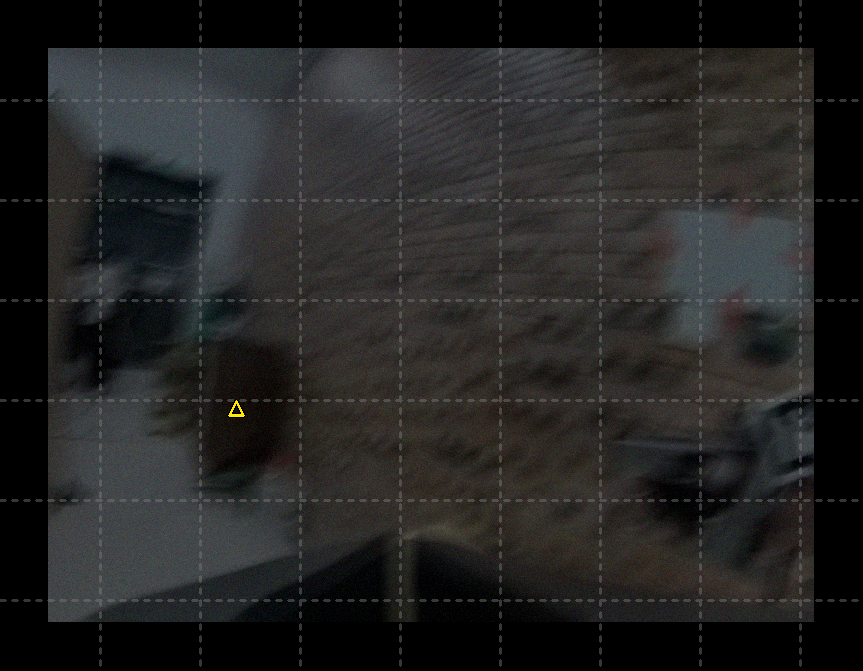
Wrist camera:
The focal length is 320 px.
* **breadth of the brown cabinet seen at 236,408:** 0.48 metres.
